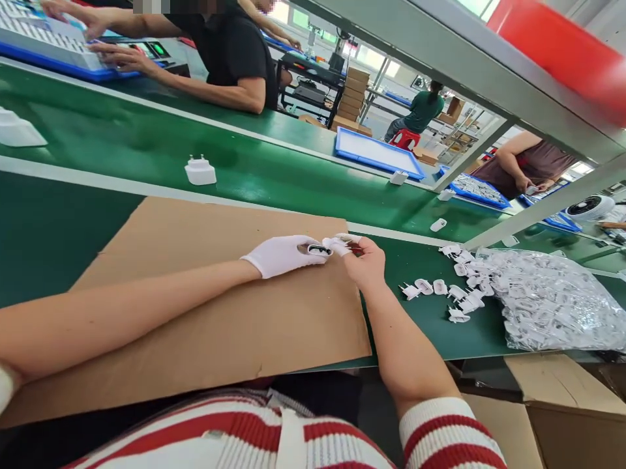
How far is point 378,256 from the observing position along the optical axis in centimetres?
32.8

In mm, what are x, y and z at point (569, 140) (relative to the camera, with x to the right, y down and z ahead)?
(463, -234, 262)

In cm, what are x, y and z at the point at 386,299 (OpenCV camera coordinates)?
(11.2, 13.3, 29.4)

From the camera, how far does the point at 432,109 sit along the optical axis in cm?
231.3

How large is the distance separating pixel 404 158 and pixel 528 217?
0.74 metres

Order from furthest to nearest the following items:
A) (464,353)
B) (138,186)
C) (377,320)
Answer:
1. (138,186)
2. (464,353)
3. (377,320)

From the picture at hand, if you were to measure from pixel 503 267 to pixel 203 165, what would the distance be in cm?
82.9

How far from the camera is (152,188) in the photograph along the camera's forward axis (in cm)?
50.9

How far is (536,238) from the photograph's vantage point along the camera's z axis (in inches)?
50.30

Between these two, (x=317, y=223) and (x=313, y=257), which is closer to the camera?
(x=313, y=257)

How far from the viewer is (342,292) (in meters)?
0.38

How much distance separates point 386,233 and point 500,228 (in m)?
0.35

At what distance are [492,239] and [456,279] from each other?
8.57 inches

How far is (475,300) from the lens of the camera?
392 mm

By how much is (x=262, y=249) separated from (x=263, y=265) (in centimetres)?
4.2

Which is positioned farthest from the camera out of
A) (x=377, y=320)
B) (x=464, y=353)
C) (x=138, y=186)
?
(x=138, y=186)

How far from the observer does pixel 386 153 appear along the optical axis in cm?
96.6

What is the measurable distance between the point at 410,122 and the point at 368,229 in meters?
3.15

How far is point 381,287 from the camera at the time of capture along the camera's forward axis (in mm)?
306

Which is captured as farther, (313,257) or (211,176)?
(211,176)

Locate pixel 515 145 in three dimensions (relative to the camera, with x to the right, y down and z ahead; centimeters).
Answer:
(112.9, -67.9, 89.2)

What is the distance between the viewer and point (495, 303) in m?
0.40

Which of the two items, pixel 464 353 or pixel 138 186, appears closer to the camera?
pixel 464 353
